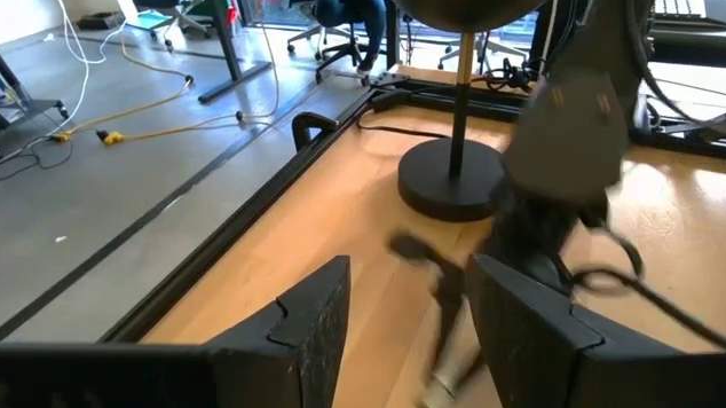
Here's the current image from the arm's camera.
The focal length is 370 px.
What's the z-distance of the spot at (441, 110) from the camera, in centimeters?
approx. 68.1 centimeters
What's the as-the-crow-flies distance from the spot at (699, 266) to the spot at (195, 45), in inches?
approx. 177.4 inches
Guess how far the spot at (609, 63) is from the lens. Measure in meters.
approx. 0.275 meters
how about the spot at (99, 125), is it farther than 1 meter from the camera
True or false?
true
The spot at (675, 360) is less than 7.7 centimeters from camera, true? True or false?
true
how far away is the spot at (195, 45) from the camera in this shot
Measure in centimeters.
approx. 394.5 centimeters
